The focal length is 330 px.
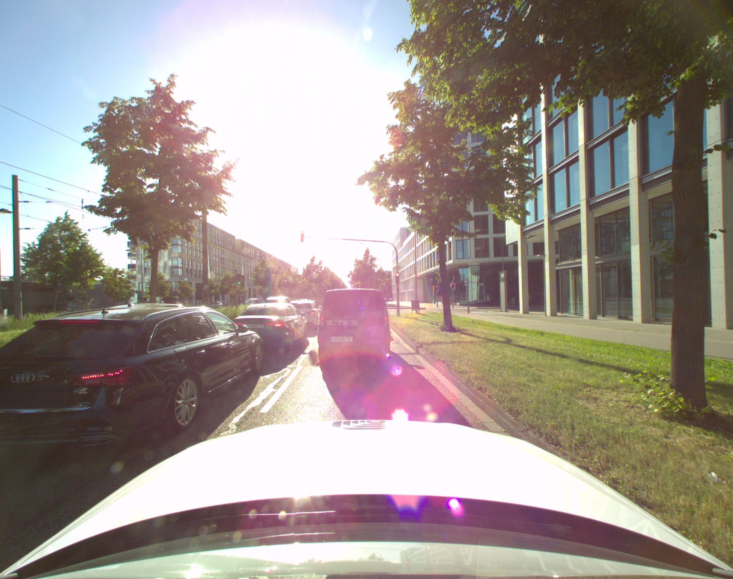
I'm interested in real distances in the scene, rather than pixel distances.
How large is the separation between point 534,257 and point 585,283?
28362mm

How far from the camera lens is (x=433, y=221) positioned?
13433mm

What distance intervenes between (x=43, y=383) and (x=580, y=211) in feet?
86.0

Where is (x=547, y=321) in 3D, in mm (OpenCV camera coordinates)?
(10757, 1918, 19897)

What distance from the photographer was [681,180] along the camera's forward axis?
3906mm

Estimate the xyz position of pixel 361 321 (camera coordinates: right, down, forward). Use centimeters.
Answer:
(-11, 73, 755)

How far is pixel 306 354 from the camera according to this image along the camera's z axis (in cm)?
896

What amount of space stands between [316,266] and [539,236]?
46.0 metres

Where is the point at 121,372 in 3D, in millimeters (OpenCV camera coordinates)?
(-2344, 785, 3028)

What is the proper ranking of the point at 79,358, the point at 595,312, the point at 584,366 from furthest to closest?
the point at 595,312 > the point at 584,366 > the point at 79,358

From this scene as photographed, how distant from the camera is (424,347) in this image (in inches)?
362

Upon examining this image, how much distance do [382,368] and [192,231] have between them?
43.2 feet

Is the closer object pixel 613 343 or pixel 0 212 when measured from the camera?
pixel 613 343

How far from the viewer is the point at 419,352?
9144 millimetres

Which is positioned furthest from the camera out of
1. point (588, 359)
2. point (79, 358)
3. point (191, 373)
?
point (588, 359)

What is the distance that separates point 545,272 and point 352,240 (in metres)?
14.8

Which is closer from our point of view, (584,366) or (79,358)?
(79,358)

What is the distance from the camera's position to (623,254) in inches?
811

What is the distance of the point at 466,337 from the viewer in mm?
11289

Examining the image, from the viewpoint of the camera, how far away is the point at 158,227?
44.6 ft

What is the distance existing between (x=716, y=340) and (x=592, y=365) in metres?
7.34

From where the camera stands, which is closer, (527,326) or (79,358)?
(79,358)

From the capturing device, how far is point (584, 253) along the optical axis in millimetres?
21353
